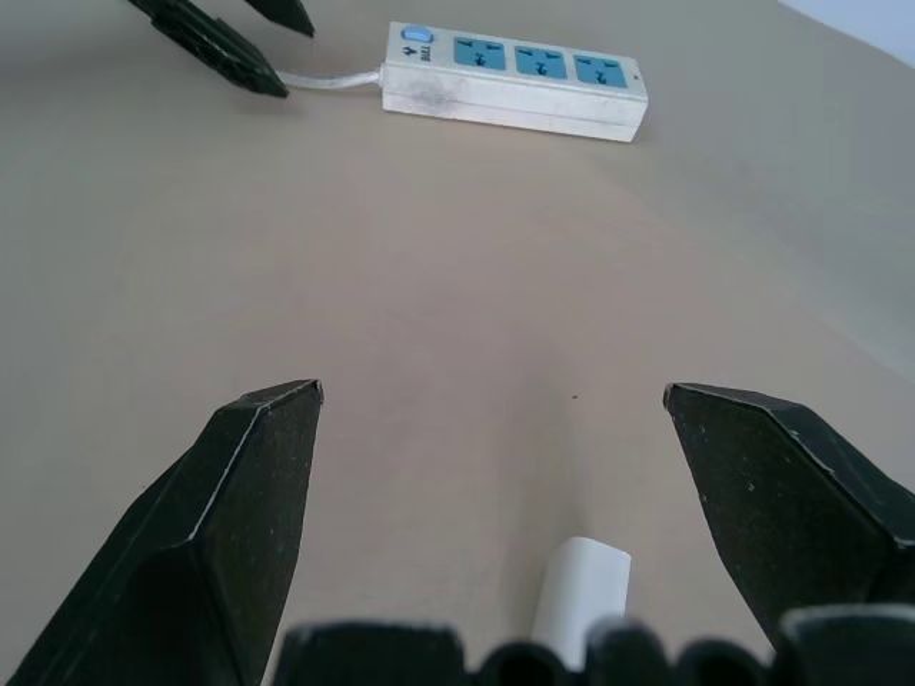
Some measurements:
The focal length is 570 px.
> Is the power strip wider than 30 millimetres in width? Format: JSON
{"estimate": true}
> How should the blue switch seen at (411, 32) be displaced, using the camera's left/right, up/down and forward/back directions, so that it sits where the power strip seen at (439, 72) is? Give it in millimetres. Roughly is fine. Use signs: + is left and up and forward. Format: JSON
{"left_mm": -19, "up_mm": -31, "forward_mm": -9}
